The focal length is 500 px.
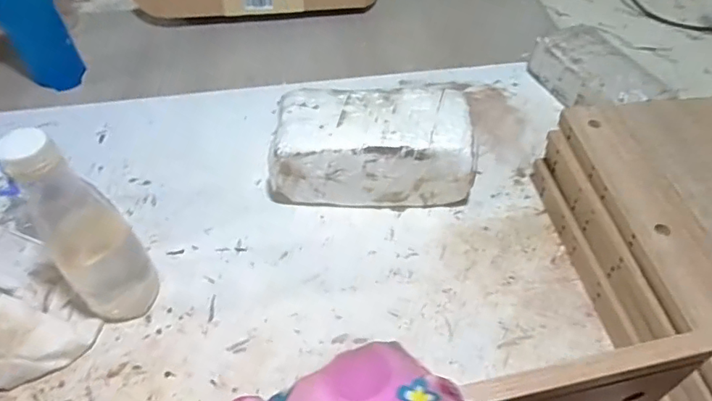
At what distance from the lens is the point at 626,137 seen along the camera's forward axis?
0.564m

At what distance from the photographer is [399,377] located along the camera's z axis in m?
0.219

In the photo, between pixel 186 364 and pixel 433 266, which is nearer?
pixel 186 364

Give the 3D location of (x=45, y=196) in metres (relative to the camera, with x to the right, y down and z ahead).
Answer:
(-0.259, -0.002, 0.433)

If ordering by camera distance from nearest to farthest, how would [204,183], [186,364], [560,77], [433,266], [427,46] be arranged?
[186,364], [433,266], [204,183], [560,77], [427,46]

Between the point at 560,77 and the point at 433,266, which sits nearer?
the point at 433,266

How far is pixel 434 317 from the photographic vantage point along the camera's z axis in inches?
21.34

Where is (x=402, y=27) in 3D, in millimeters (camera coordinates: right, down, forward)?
(87, -316, 945)

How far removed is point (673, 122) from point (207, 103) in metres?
0.639

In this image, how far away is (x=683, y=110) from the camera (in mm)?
600

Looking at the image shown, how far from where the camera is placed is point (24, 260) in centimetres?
57.7

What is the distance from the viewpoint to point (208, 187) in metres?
0.689

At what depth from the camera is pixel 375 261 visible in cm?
59.4

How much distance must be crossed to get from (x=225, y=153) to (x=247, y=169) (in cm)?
4.5

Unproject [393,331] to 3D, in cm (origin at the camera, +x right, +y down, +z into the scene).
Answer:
(4.0, 14.1, 53.2)

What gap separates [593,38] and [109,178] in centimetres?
74.3

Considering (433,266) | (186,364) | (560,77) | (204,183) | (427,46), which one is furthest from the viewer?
(427,46)

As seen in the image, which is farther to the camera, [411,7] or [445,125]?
[411,7]

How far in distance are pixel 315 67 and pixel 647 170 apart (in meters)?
0.559

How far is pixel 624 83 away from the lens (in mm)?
713

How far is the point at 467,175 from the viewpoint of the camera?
59.7 centimetres

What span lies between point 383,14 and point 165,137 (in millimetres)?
462

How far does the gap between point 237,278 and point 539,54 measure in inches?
22.83
